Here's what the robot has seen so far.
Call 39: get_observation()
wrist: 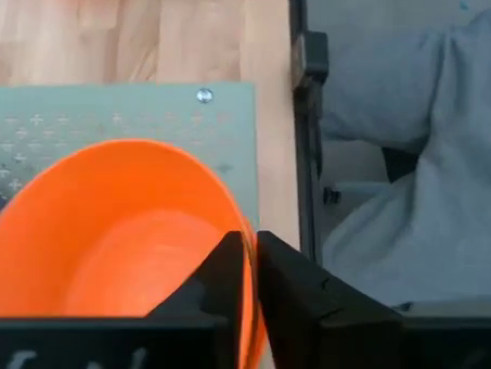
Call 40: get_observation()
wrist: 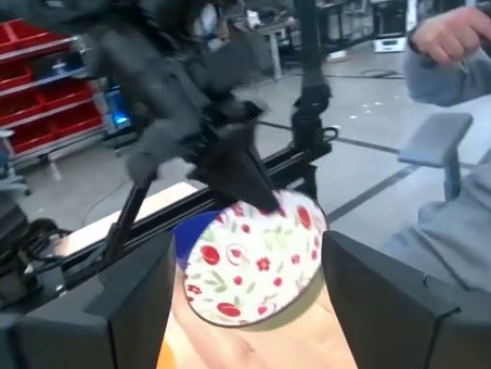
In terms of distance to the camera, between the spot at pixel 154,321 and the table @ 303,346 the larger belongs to the table @ 303,346.
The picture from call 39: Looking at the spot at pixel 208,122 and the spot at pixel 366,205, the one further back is the spot at pixel 366,205.
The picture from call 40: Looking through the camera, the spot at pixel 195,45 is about 28.0 centimetres away.
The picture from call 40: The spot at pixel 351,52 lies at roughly 551.8 centimetres from the camera.
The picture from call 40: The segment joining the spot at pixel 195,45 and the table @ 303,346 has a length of 30.8 centimetres.
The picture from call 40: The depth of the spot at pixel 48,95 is 372.6 centimetres.
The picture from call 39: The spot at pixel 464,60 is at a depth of 59.4 centimetres.
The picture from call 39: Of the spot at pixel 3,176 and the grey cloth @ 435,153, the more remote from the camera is the grey cloth @ 435,153.
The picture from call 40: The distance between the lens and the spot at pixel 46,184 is 327.9 centimetres.
